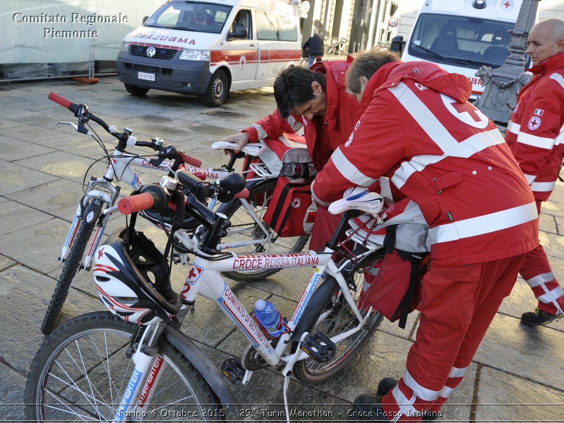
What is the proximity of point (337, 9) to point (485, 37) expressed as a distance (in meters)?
22.3

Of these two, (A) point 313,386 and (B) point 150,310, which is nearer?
(B) point 150,310

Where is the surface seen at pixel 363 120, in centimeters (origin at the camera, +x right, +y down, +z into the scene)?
(35, -39, 201)

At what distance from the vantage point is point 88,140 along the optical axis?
6.13 meters

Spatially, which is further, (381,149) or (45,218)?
(45,218)

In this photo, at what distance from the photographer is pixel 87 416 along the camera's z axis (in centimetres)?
211

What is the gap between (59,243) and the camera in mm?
3593

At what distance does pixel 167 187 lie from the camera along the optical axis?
5.03ft

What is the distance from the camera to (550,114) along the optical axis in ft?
10.3

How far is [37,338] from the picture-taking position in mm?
2624

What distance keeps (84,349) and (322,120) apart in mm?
1859

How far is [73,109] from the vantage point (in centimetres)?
240

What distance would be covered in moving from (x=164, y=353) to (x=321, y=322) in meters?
1.02

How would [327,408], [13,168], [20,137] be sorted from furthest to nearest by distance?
[20,137] → [13,168] → [327,408]

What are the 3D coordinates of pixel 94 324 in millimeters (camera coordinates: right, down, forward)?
(-685, 413, 1726)

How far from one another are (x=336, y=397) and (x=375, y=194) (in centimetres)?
115

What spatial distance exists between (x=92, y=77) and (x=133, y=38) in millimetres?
2195

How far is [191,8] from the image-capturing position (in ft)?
30.9

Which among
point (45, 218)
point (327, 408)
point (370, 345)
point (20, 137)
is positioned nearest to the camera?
point (327, 408)

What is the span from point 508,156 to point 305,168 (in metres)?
1.29

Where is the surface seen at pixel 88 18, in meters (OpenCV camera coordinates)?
(-4.22, -4.20, 10.30)

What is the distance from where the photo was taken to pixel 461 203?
1.93 m

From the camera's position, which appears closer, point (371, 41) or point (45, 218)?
point (45, 218)
